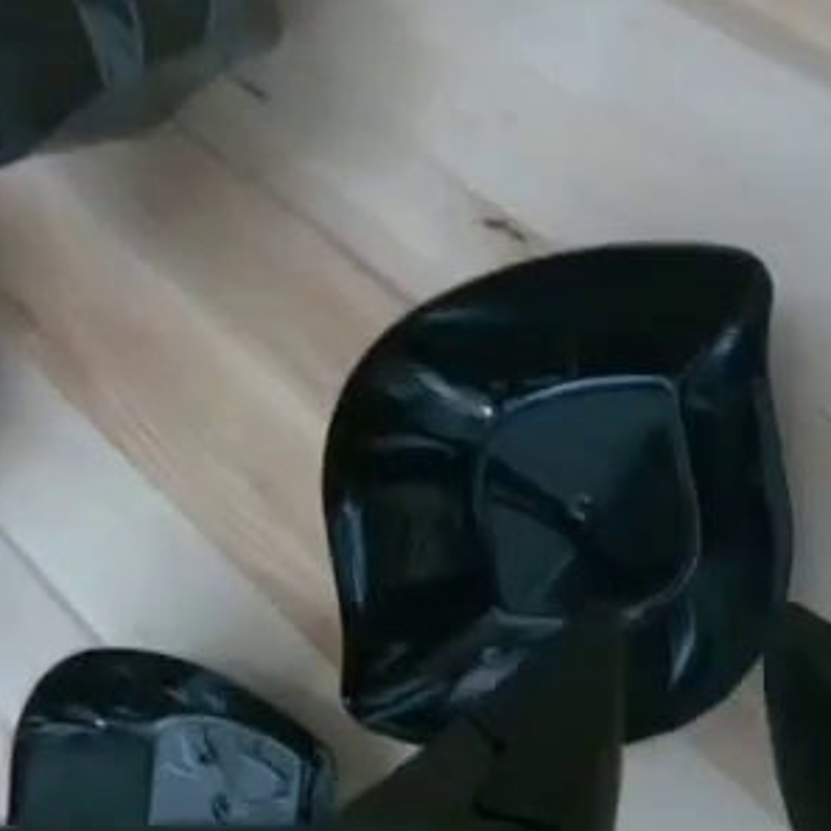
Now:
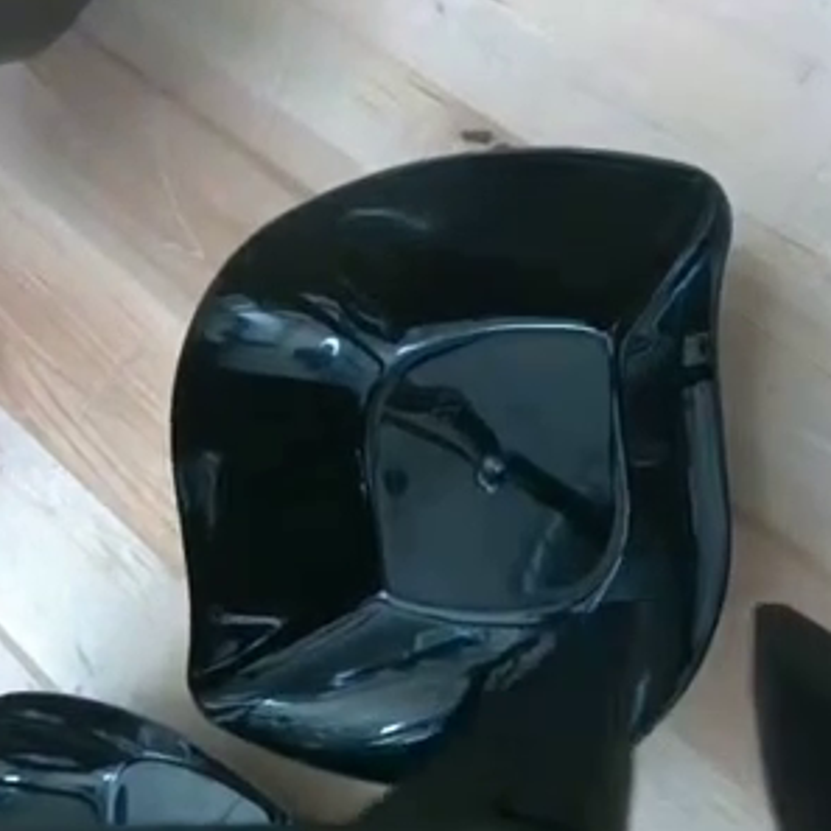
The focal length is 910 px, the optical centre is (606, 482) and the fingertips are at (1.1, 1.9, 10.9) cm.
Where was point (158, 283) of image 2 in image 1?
[231, 326]
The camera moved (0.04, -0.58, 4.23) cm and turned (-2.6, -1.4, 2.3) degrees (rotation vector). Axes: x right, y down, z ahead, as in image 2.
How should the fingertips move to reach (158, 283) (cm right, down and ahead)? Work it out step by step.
In image 1: (231, 326)
Lens distortion: small
Without the rotation = (231, 326) rotated by (2.6, 1.4, -2.3) degrees = (247, 300)
Shift in x = 247 - 158 = 89 px
Pixels from centre = 247 - 606 = -359 px
Depth = (focal length * move right - pixels from centre * move ahead) / shift = (910 * 0.04 - (-359) * 4.23) / 89 = (36.4 - (-1518.57)) / 89 = 1554.97 / 89 = 17.5 cm
Right of the camera = (x - centre x) * depth / focal length = (158 - 606) * 17.5 / 910 = -8.6 cm
Down from the camera = (y - centre y) * depth / focal length = (283 - 482) * 17.5 / 910 = -3.8 cm
Offset = (right, down, depth) - fingertips = (-8.6, -3.8, 17.5) - (1.1, 1.9, 10.9) = (-9.7, -5.7, 6.6) cm
Would closing now pinch that exact spot? no
